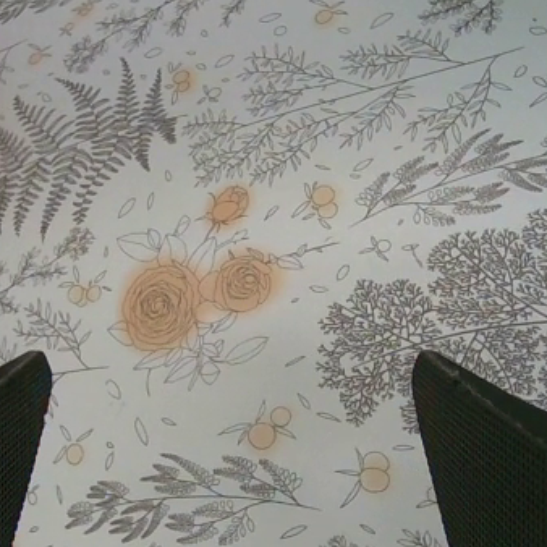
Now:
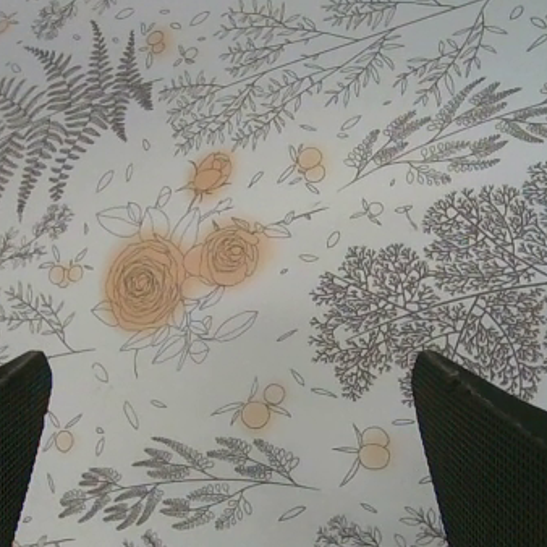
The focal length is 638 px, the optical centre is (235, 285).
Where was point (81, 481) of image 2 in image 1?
[89, 493]
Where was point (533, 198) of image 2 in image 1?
[531, 242]
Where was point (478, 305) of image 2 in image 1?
[477, 339]
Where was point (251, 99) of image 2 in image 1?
[270, 138]
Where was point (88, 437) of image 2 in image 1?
[98, 451]
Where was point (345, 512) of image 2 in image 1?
[345, 532]
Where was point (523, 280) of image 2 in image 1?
[520, 318]
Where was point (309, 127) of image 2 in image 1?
[324, 166]
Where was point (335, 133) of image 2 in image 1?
[348, 173]
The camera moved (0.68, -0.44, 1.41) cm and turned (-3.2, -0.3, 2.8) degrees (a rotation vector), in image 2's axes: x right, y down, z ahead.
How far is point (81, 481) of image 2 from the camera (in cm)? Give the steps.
Same point in image 1: (89, 493)
Lens distortion: small
Corrected for the turn = (89, 493) rotated by (3.2, 0.3, -2.8) degrees = (104, 461)
Shift in x = 104 - 81 = 23 px
Pixels from centre = 104 - 235 = -131 px
Depth = (focal length * move right - pixels from centre * move ahead) / shift = (638 * 0.68 - (-131) * 1.41) / 23 = (433.84 - (-184.71)) / 23 = 618.55 / 23 = 26.9 cm
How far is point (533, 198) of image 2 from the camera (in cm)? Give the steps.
Same point in image 1: (531, 242)
Lens distortion: small
Corrected for the turn = (531, 242) rotated by (3.2, 0.3, -2.8) degrees = (534, 191)
Shift in y = 191 - 198 = -7 px, too small to triangulate
Depth ≈ 22.6 cm
